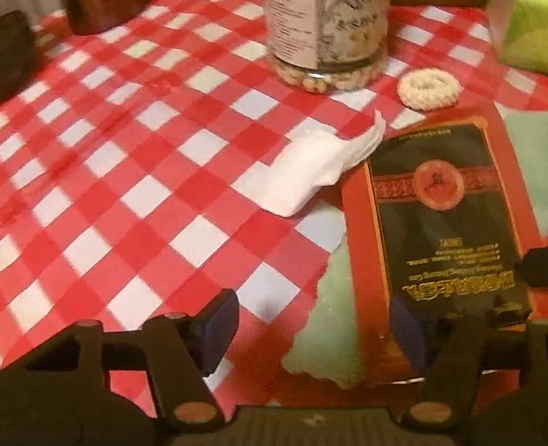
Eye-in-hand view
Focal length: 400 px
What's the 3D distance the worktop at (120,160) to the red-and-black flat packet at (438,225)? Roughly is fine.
23 cm
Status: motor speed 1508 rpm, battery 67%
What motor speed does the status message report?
The motor speed is reported as 1508 rpm.
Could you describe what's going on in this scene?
A dark gripper is held over a table covered with a red and white checked cloth. A flat red and black packet lies on the right, partly over something pale green, with a crumpled white tissue beside it. Towards the back there's a clear container with a printed label and a small beige ring-shaped item.
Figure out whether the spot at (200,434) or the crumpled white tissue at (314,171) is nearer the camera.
the spot at (200,434)
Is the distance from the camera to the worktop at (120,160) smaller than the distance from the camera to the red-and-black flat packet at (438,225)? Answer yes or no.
no
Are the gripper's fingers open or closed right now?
Open
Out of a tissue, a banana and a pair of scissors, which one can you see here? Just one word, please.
Tissue
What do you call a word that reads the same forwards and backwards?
A palindrome
